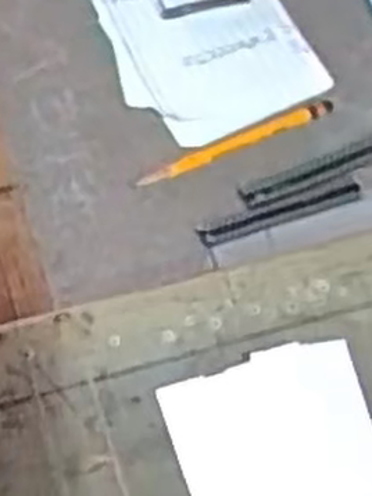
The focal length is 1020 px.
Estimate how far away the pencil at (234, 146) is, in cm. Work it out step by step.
Edge pixels: (136, 184), (332, 102)
True size parallel to the image plane ≈ 11.3 cm
Apparent size = √((332 − 136)² + (184 − 102)²) = 212 px
Distance from the camera = focal length × true size ÷ apparent size = 1020 × 11.3 ÷ 212 = 54.4 cm
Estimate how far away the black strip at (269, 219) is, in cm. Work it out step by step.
Edge pixels: (200, 241), (360, 187)
True size parallel to the image plane ≈ 8.8 cm
Apparent size = √((360 − 200)² + (241 − 187)²) = 169 px
Distance from the camera = focal length × true size ÷ apparent size = 1020 × 8.8 ÷ 169 = 53.1 cm
